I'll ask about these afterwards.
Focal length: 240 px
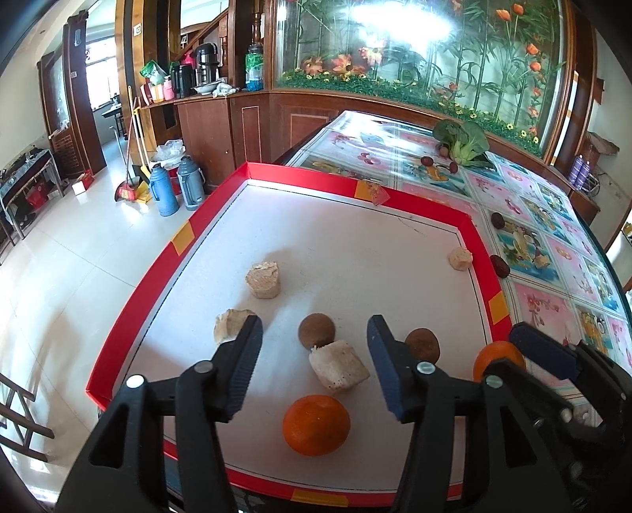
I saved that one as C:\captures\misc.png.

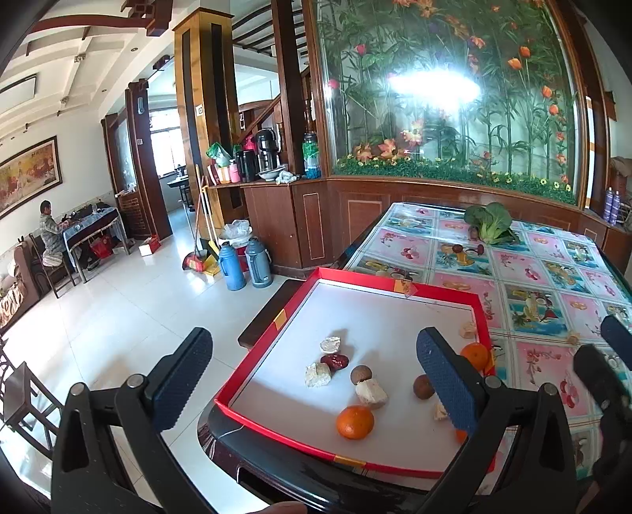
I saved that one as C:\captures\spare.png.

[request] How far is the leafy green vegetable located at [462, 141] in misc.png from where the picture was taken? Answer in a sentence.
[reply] The leafy green vegetable located at [462, 141] in misc.png appears at a camera distance of 39.0 centimeters.
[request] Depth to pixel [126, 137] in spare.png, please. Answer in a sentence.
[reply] Along the camera's viewing axis, pixel [126, 137] in spare.png is 264.4 centimeters out.
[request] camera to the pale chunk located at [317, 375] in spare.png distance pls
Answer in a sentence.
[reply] The distance between the camera and the pale chunk located at [317, 375] in spare.png comes out to 21.8 centimeters.
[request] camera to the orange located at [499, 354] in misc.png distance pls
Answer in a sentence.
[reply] The distance between the camera and the orange located at [499, 354] in misc.png comes out to 9.9 centimeters.
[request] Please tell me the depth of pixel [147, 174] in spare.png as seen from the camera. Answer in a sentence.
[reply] Pixel [147, 174] in spare.png lies at roughly 267.8 centimeters from the camera.
